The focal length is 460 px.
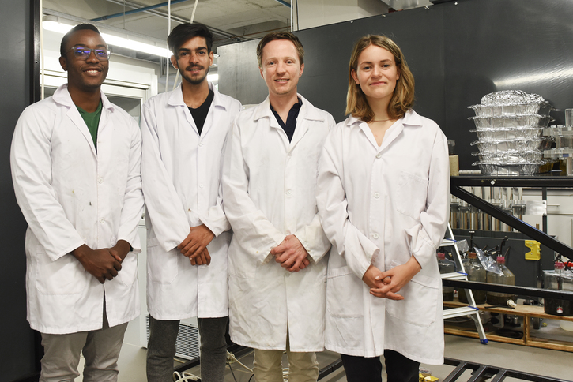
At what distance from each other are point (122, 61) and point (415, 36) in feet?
13.0

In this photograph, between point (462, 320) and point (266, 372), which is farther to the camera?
point (462, 320)

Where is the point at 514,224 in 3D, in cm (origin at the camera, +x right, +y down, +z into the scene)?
(94, 14, 190)

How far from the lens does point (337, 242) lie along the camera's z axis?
1.57 m

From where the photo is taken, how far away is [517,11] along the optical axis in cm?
234

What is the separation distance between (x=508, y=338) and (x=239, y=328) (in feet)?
8.53

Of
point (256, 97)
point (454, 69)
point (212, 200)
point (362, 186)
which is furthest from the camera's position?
point (256, 97)

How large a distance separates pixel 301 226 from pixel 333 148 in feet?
1.03

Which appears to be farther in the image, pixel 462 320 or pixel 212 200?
pixel 462 320

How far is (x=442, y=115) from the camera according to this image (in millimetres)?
2613

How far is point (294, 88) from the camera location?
182 centimetres

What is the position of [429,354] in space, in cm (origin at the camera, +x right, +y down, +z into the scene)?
(47, 54, 151)

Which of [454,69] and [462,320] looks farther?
[462,320]

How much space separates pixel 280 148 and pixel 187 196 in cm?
43

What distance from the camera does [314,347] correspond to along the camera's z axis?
5.59ft

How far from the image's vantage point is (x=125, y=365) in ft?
10.1

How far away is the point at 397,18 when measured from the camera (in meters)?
2.78

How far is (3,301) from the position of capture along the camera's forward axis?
1928mm

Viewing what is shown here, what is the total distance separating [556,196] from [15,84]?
162 inches

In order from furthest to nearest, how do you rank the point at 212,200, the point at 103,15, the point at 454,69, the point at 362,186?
the point at 103,15
the point at 454,69
the point at 212,200
the point at 362,186

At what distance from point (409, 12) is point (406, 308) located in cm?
190

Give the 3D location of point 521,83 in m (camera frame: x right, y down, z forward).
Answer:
(1.21, -0.56, 2.35)

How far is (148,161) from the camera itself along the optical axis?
1857mm
